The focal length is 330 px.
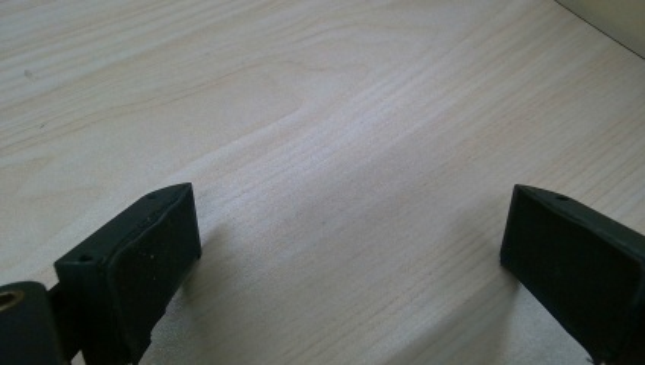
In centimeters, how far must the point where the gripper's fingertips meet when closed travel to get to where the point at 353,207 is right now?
0.2

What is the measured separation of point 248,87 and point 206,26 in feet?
0.140

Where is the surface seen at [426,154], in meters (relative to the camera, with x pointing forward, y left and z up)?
(0.121, -0.038, 0.010)

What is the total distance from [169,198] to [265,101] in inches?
2.46

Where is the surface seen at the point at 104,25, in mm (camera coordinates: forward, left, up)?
(149, 100, 72)

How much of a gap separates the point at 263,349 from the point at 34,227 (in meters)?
0.085

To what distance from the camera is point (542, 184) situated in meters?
0.117

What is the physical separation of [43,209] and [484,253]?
0.480ft

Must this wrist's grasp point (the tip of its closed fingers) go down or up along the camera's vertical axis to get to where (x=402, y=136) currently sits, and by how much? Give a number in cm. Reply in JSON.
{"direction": "up", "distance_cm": 2.5}

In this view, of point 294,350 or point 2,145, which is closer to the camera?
point 294,350

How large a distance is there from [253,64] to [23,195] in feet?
0.311

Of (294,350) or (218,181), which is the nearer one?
(294,350)

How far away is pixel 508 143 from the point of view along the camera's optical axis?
4.87 inches

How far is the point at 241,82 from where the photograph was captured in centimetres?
13.5

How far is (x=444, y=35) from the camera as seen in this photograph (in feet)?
0.489

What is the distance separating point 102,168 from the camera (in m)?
0.117

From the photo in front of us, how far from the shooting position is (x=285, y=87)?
0.134 metres

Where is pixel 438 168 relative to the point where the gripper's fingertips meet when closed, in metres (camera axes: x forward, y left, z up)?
(0.005, -0.032, 0.013)

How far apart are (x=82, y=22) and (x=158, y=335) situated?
0.475 ft

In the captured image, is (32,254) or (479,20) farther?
(479,20)

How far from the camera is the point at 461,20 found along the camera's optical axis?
15.4cm

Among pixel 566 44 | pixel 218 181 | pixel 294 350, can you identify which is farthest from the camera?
pixel 566 44

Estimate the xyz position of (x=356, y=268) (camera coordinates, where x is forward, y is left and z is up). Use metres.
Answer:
(0.102, -0.011, -0.027)

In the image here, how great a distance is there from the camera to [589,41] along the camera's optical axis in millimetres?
149

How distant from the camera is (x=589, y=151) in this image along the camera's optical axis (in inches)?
4.84

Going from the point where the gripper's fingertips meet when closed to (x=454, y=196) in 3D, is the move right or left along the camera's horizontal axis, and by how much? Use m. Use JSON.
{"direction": "right", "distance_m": 0.036}

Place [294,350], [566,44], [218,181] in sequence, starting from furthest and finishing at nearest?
[566,44], [218,181], [294,350]
